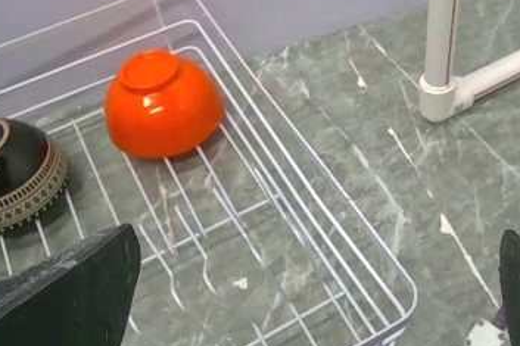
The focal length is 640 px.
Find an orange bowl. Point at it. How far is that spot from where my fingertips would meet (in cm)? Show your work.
Where the fingertips would meet: at (316, 243), depth ≈ 14.9 cm
Orange bowl: at (164, 102), depth ≈ 55.5 cm
Forward = object depth − fingertip depth = 55.5 − 14.9 = 40.6 cm
Right of the fingertips ≈ -15.0 cm
Down from the fingertips ≈ -7.6 cm
Straight-line distance = √(forward² + right² + down²) = √(40.6² + (-15.0)² + (-7.6)²) = 43.9 cm
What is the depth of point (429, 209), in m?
0.554
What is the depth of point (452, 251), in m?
0.527
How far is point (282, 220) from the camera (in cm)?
55.5
